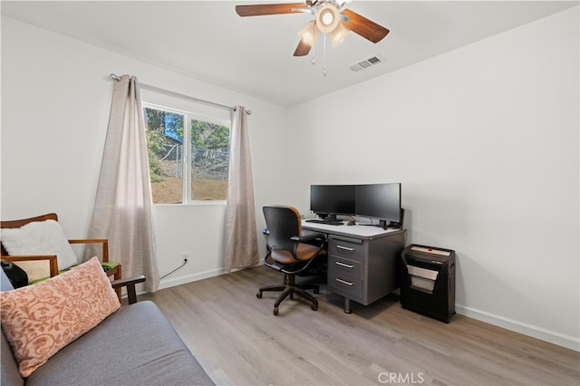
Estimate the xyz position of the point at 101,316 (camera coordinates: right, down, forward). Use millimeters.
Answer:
(-952, 623, 1278)

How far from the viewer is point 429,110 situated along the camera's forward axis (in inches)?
101

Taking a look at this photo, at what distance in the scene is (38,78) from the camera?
2.17 meters

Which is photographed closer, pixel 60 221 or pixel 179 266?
pixel 60 221

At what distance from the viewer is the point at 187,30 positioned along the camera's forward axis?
216 centimetres

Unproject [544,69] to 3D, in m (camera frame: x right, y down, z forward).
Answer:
(1.97, -0.96, 1.96)

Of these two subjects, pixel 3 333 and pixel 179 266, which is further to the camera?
pixel 179 266

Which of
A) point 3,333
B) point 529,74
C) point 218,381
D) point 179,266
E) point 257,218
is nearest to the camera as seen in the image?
point 3,333

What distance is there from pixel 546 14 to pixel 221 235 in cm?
374

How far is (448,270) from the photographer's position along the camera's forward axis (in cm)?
215

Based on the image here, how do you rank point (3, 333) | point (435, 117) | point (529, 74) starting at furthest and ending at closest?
point (435, 117), point (529, 74), point (3, 333)

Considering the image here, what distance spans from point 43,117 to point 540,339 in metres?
4.42

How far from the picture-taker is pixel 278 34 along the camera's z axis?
2.19 metres

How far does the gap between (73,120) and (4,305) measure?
196 cm

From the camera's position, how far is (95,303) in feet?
4.18

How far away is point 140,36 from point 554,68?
339 centimetres

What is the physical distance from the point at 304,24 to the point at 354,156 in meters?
1.63

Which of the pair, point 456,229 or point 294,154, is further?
point 294,154

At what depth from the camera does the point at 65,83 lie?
2287mm

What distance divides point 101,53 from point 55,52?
34 centimetres

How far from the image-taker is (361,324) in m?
2.15

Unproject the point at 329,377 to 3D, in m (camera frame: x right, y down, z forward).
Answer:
(0.24, 1.12, 1.54)

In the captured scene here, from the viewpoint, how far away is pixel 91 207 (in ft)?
7.95
